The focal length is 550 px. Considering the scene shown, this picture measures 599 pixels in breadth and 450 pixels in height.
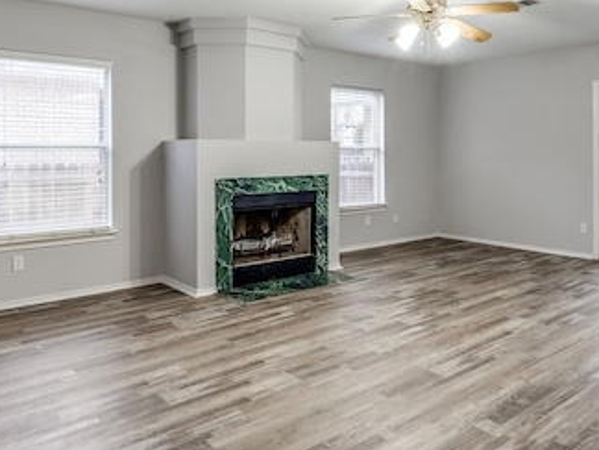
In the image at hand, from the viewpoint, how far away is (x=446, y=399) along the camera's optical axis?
9.63 feet

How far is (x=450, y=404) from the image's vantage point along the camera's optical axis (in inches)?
113

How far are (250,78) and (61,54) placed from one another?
1657 mm

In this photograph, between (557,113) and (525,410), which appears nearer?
(525,410)

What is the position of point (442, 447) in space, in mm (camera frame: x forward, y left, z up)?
(2483, -645, -972)

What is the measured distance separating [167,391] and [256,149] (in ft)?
8.99

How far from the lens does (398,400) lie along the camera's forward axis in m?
2.95

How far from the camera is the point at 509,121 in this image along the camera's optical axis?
6955 millimetres

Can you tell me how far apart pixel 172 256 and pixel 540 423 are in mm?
3943

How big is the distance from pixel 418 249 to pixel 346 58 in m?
2.68

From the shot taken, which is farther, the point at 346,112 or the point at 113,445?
the point at 346,112

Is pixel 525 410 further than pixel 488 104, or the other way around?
pixel 488 104

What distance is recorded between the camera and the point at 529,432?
2539 millimetres

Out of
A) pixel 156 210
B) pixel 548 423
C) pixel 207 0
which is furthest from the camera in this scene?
pixel 156 210

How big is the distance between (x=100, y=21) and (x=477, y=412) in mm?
4663

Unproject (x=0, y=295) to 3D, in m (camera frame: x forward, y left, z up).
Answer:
(5.12, 2.42, -0.54)

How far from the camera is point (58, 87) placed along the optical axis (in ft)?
17.1

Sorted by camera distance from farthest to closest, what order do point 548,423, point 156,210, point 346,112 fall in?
point 346,112, point 156,210, point 548,423

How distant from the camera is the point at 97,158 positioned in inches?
215

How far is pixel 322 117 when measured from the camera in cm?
680

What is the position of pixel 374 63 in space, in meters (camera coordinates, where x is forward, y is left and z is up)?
(7.15, -1.02, 2.18)

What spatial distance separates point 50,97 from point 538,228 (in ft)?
18.6

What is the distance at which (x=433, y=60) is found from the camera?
23.9 ft
